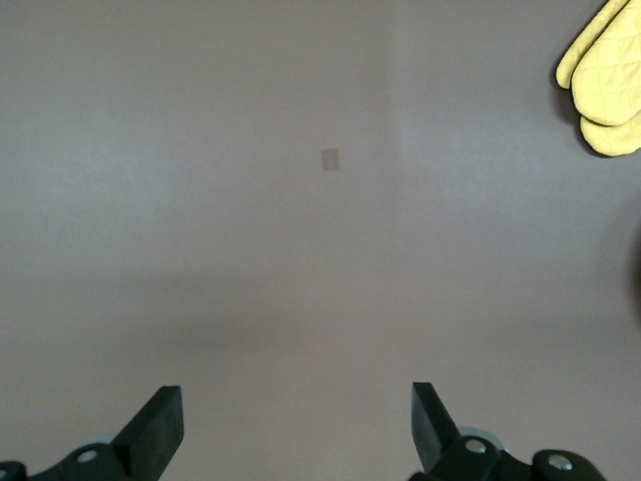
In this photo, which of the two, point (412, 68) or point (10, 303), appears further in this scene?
point (10, 303)

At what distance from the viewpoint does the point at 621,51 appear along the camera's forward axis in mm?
496

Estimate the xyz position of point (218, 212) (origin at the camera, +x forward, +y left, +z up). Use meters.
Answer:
(0.567, 0.153, 0.047)

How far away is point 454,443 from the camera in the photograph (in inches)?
4.34

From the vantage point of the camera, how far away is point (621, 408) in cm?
56.9

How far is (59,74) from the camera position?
1.832ft

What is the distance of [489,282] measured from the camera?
561 millimetres

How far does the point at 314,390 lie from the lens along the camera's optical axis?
58.6 centimetres

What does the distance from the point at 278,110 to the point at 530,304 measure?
0.458 m

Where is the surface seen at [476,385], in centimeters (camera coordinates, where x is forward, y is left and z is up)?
(57.5, -22.7, -20.9)

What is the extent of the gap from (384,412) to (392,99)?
458mm

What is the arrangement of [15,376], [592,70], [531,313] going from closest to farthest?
[592,70] → [531,313] → [15,376]

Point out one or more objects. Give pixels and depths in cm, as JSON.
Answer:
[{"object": "yellow oven mitts", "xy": [604, 85], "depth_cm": 49.8}]

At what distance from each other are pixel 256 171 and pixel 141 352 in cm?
32.7

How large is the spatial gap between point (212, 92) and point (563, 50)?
491 mm

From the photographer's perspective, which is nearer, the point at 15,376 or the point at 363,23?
the point at 363,23

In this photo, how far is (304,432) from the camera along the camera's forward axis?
0.592 metres

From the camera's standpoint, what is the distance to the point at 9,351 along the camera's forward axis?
0.599 meters
